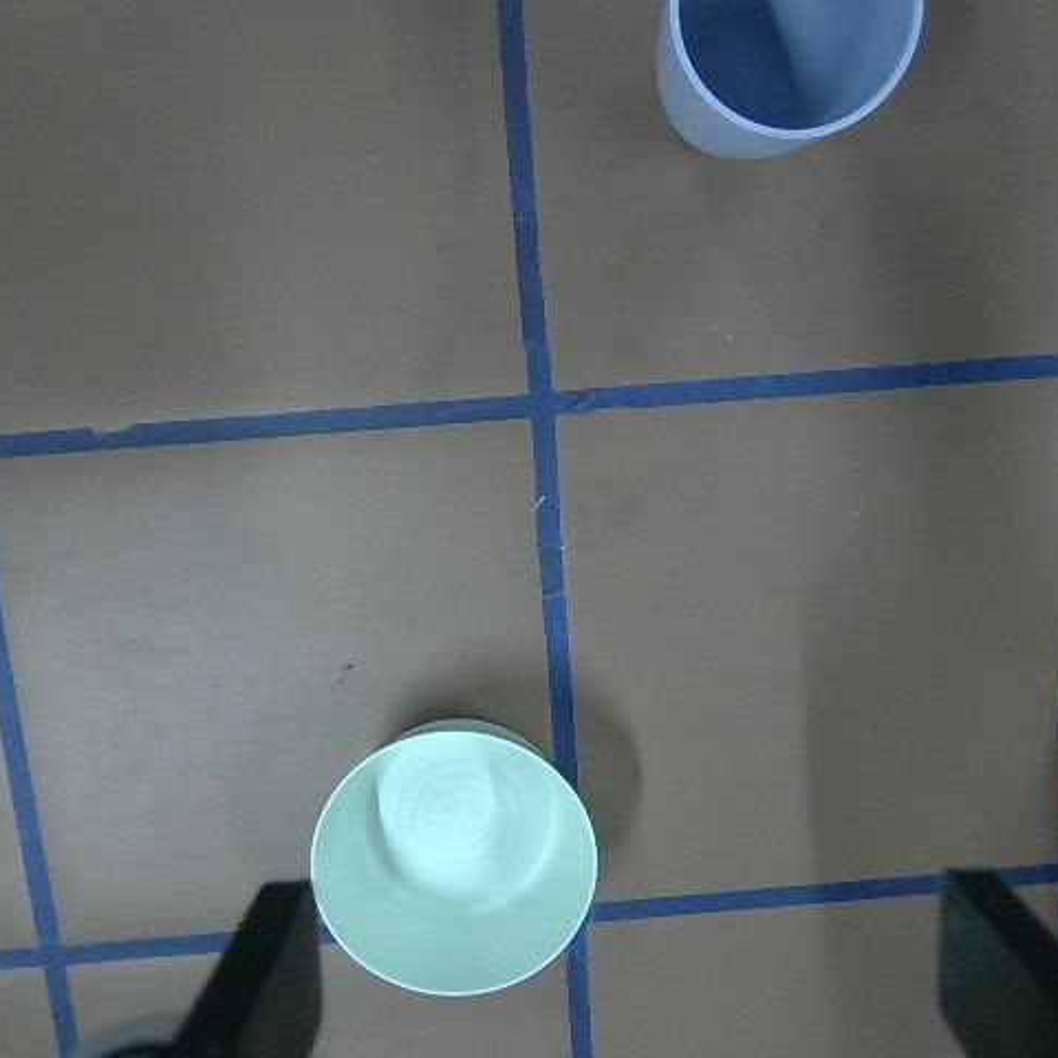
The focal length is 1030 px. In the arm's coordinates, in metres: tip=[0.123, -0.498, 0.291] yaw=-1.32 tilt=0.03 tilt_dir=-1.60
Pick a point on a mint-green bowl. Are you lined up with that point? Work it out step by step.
Mint-green bowl: at (457, 862)
Spot straight below the gripper: (557, 582)
Gap right in the image ~ -0.049 m
Gap up in the image ~ -0.130 m
Image right, in the arm's axes = (cos(yaw), sin(yaw)) = (cos(-1.32), sin(-1.32)) = (0.248, -0.969)
Image up, in the arm's axes = (-sin(yaw), cos(yaw)) = (0.969, 0.248)
Move = gap right * image right + gap up * image up = -0.049 * (0.248, -0.969) + (-0.130) * (0.969, 0.248) = (-0.138, 0.015) m
New position = tip + move = (0.123, -0.498) + (-0.138, 0.015) = (-0.015, -0.483) m
Distance to move = sqrt((-0.138)**2 + 0.015**2) = 0.139 m
Lined up (within 0.02 m)? 0.139 >= 0.02, so no
